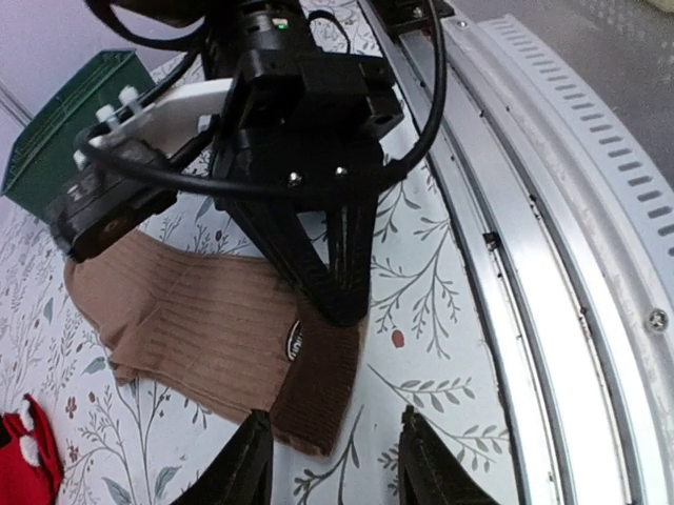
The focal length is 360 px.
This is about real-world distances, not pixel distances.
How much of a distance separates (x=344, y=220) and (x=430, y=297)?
0.052 meters

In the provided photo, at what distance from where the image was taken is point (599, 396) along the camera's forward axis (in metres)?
0.108

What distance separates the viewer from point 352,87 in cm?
12.3

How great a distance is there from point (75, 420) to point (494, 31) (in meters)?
0.451

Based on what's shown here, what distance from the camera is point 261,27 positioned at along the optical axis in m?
0.142

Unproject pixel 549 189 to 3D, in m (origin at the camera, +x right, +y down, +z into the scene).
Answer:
(0.112, -0.030, 0.162)

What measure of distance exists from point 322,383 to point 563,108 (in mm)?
212

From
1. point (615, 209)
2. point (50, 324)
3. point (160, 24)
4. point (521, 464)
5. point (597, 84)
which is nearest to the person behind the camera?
point (521, 464)

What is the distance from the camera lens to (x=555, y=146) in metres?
0.172

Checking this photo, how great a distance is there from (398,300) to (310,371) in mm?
52

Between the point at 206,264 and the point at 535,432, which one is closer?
the point at 535,432

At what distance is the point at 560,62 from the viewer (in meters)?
0.205

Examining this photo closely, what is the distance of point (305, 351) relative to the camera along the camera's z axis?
0.152 meters

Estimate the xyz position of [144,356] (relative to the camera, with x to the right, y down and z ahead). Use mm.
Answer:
(-112, 64, 186)

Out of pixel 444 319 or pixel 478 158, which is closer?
pixel 444 319

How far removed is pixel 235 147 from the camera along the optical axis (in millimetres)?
130

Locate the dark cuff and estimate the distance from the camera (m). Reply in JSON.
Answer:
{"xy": [316, 384], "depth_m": 0.142}

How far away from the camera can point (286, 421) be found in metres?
0.138
